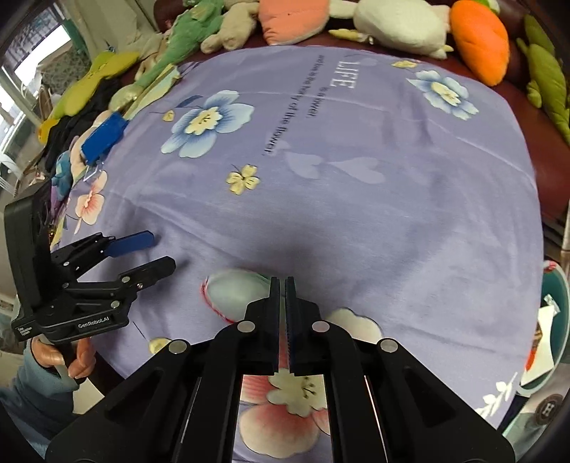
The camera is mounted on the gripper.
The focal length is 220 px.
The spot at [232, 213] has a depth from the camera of 23.1 centimetres.
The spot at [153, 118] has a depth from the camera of 38.3 centimetres.
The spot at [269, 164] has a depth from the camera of 24.5 centimetres.
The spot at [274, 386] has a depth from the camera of 15.6 centimetres.
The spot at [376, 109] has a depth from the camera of 24.5 centimetres.
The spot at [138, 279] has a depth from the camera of 14.3 centimetres.
